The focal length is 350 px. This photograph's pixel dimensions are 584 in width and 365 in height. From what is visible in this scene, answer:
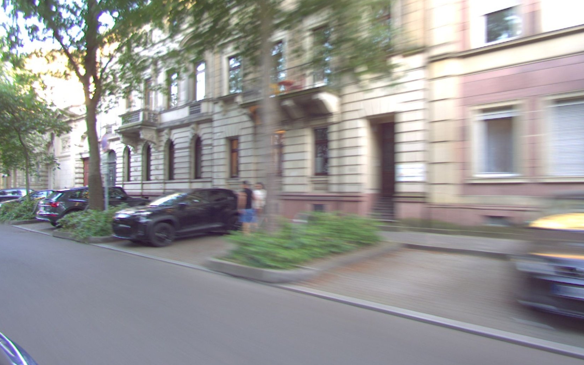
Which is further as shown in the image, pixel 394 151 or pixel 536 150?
pixel 394 151

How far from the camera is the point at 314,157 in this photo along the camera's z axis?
13702 millimetres

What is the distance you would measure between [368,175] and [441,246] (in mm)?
4527

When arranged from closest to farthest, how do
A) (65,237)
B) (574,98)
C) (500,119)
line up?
(574,98) → (500,119) → (65,237)

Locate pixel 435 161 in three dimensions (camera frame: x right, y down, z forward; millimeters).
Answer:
(4219, -612, 10246)

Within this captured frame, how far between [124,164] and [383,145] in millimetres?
18190

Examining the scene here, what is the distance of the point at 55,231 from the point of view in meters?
12.7

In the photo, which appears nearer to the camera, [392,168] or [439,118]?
[439,118]

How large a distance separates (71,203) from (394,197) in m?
12.4

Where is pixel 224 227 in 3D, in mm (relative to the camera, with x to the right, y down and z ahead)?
(-2136, 1389, 11126)

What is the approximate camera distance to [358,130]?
11.9 meters

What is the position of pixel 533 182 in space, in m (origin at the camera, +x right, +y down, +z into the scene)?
(6.16, 0.00, 8.81)

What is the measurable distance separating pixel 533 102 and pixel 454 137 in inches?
80.0

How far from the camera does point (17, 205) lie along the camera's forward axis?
62.5ft

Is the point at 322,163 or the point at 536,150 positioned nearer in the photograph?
the point at 536,150

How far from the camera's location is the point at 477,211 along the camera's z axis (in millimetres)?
9520

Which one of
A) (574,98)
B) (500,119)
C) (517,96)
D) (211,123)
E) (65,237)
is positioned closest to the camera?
(574,98)

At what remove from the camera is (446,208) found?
32.7ft

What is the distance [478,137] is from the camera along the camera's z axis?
9.71 meters

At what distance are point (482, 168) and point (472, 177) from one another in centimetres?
43

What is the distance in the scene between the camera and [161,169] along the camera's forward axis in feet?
67.0

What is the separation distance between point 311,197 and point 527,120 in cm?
715

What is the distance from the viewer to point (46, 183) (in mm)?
34022
